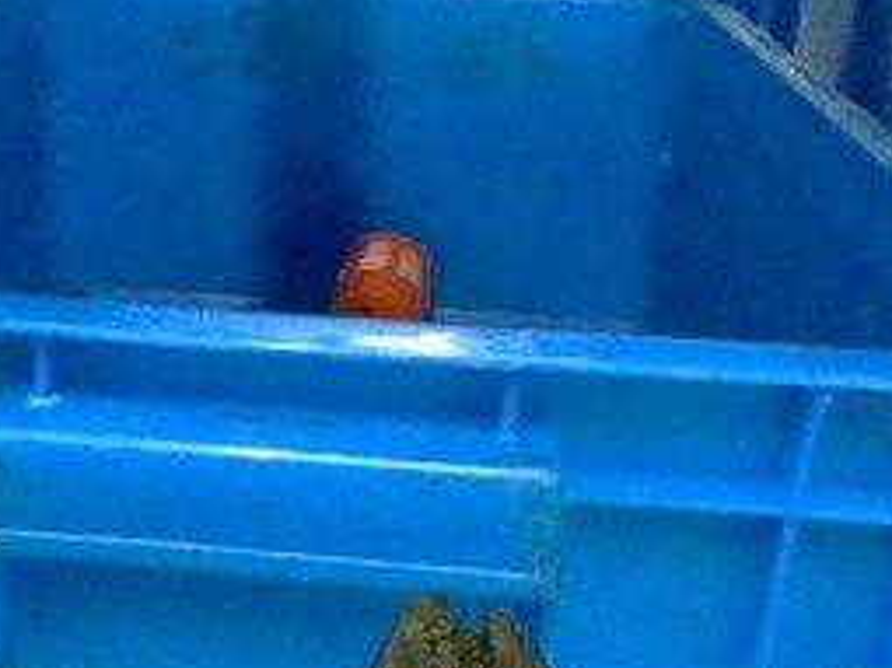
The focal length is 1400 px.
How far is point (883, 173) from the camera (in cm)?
38.5
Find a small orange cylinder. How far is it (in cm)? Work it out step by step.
Location: (386, 271)
Endpoints: (339, 271), (427, 278)
Span in pixels = √((427 − 339)² + (278 − 271)²) = 88 px
True span ≈ 4.0 cm
Distance from the camera = focal length × true span / span in pixels = 1400 × 4.0 / 88 = 63.6 cm
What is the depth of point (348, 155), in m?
0.68
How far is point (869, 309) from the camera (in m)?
0.39
